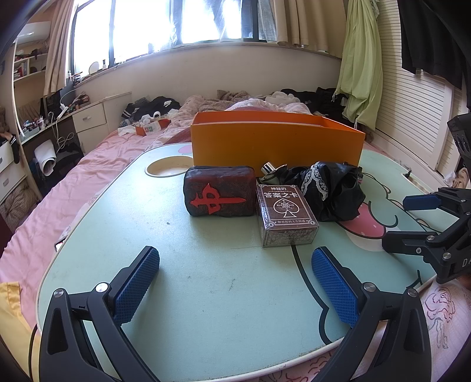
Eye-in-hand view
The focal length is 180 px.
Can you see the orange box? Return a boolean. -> True
